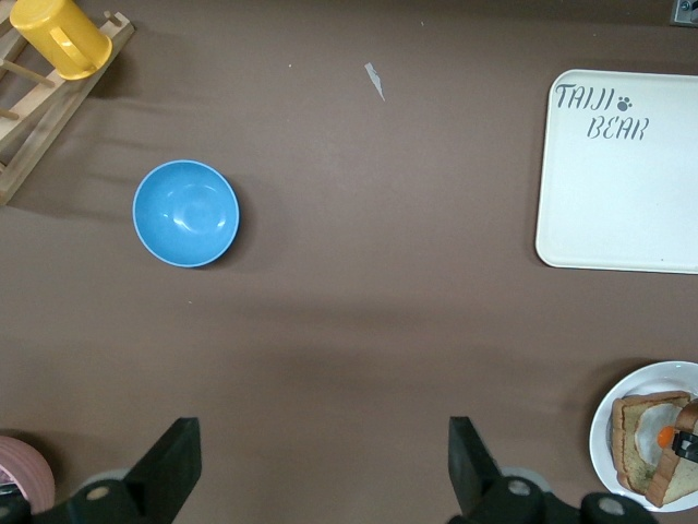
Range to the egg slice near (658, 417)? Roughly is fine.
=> 0.57 meters
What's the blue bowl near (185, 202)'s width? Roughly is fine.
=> 0.13 meters
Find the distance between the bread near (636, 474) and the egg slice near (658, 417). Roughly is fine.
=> 0.08 meters
